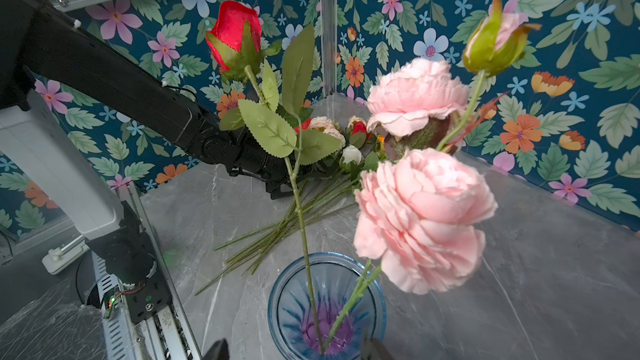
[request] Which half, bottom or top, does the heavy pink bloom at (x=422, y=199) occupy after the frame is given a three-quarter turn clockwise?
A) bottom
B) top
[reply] B)
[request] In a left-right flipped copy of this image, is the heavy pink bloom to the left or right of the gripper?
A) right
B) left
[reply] B)
